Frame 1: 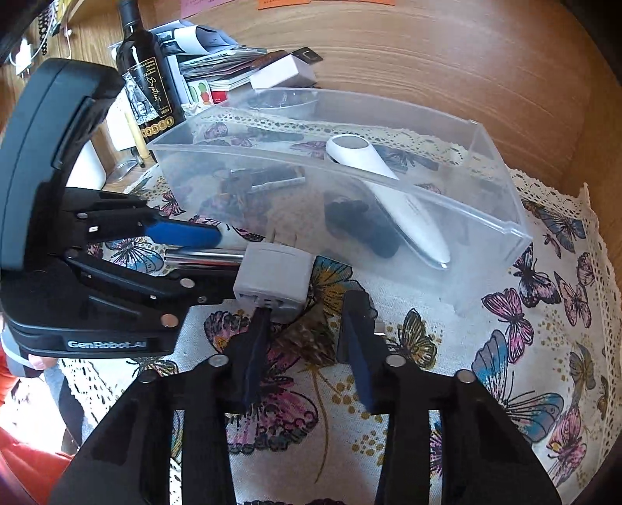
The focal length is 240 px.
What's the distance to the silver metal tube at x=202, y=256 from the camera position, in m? 0.148 metres.
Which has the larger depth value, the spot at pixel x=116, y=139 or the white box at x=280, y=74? The spot at pixel x=116, y=139.
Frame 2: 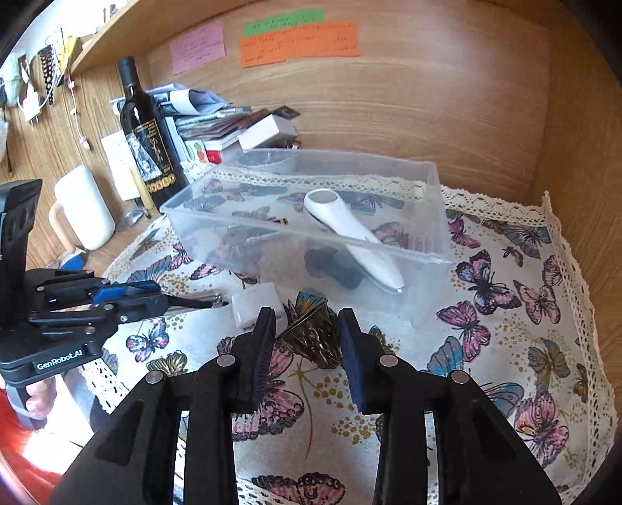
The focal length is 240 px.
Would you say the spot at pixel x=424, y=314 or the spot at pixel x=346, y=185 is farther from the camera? The spot at pixel x=346, y=185.
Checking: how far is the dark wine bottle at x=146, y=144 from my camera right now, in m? 0.272 metres.
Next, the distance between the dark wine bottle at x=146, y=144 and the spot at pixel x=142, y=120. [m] 0.041 metres.
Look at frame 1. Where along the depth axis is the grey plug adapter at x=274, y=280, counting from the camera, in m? 0.112 metres.
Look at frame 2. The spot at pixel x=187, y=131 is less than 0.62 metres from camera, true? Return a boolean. True
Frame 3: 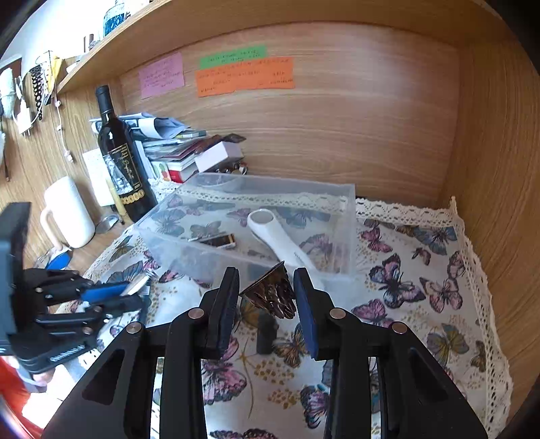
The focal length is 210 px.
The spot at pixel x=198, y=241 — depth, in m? 0.303 metres.
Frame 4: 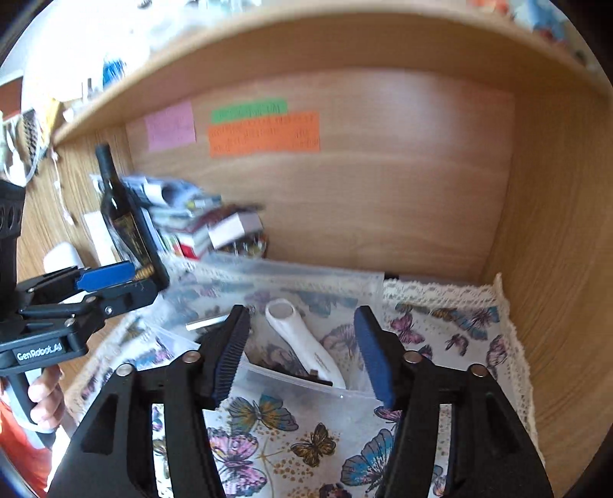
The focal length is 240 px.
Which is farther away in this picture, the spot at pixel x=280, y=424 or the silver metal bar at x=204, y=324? The silver metal bar at x=204, y=324.
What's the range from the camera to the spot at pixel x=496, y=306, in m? 0.258 metres.
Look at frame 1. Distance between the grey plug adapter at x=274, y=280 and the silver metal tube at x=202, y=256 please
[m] 0.065 metres.
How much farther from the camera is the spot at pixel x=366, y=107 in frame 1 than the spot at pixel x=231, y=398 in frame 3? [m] 0.074 metres.
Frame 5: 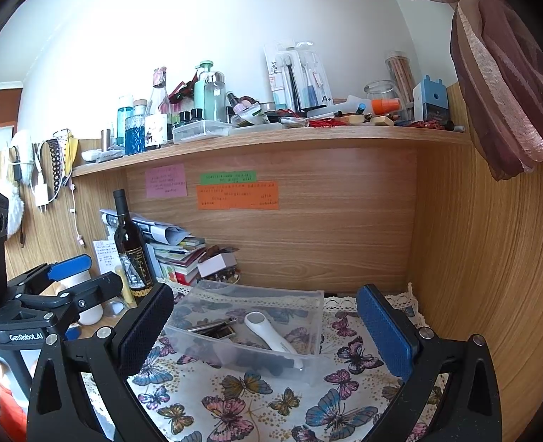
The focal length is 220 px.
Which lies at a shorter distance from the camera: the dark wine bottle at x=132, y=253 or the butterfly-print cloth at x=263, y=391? The butterfly-print cloth.
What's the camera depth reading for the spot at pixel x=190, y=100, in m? 0.434 metres.
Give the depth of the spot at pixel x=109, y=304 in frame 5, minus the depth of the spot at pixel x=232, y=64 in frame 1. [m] 0.209 metres.
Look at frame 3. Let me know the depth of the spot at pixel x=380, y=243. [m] 0.269 metres.
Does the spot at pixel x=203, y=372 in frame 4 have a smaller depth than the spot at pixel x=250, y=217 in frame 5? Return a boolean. True
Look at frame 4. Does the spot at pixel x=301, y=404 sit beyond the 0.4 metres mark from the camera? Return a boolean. False
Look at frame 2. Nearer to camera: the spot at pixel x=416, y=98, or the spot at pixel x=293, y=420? The spot at pixel x=293, y=420.
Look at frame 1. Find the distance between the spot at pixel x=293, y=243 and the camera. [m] 0.164 metres.
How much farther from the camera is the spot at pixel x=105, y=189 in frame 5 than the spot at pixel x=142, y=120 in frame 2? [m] 0.228 metres.
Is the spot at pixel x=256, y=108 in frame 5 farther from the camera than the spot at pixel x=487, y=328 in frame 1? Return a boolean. True
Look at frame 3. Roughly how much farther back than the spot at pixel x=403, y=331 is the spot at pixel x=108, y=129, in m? 0.209 metres.
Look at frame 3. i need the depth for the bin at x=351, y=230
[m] 0.194 metres.
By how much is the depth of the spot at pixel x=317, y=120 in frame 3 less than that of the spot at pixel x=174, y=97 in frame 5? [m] 0.073 metres.
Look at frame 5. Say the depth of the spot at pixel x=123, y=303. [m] 0.449 metres.
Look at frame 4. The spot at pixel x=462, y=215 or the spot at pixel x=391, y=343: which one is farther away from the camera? The spot at pixel x=462, y=215.
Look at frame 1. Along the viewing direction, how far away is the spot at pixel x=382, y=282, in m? 0.146 metres.
